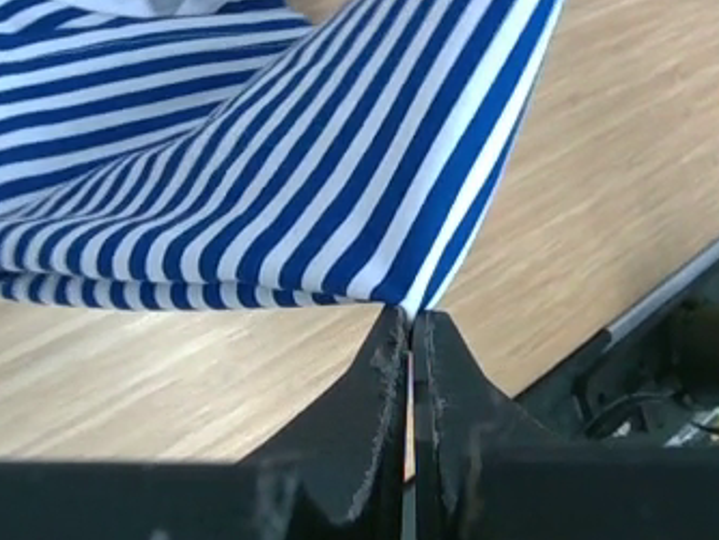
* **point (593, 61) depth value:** 47.1 cm
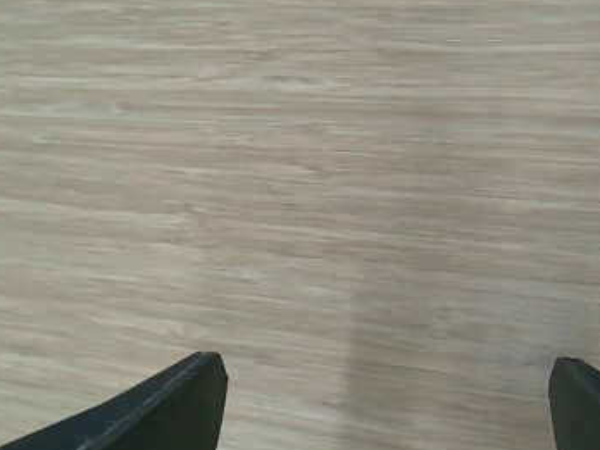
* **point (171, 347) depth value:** 25.6 cm
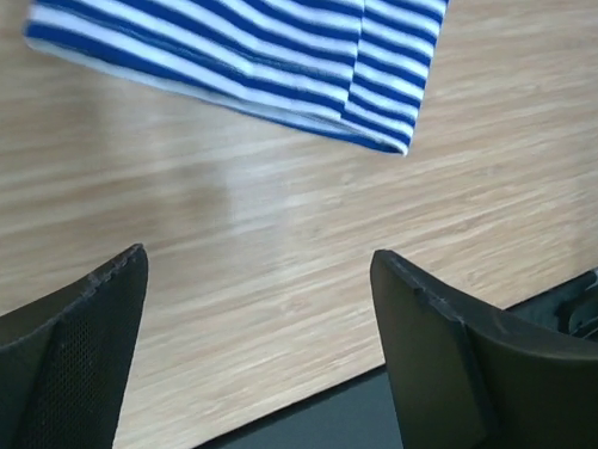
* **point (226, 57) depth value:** 17.0 cm
